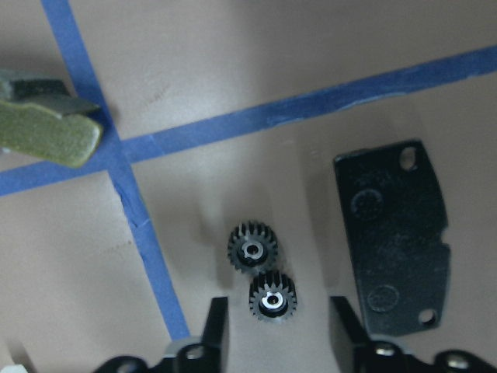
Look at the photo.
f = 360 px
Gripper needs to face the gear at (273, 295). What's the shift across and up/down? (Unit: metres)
Slide 0.002m left and 0.009m up.
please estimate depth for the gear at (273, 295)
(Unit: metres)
Around 0.162m.
